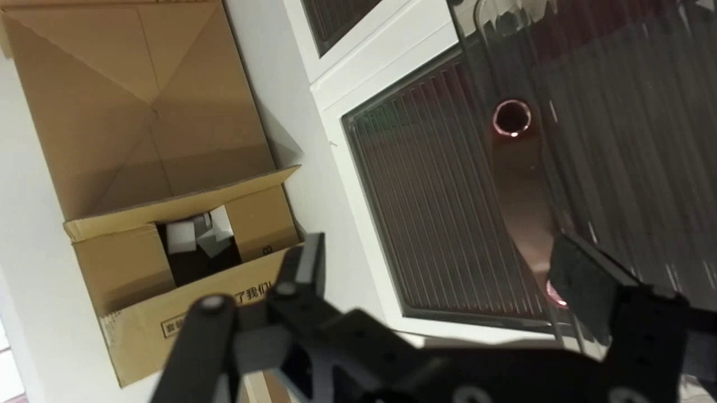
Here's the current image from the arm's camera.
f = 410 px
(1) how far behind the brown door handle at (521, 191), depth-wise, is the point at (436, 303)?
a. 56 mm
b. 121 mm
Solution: b.
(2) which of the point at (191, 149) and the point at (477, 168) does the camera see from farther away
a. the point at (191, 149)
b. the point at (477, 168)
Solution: a.
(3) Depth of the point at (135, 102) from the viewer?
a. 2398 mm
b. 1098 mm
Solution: b.
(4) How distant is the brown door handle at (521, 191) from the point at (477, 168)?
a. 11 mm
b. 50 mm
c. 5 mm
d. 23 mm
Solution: b.
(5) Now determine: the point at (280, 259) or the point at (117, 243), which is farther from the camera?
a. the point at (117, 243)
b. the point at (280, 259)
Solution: b.
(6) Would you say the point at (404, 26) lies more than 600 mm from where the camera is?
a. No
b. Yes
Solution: a.
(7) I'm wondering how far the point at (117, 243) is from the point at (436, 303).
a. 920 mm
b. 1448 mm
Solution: a.
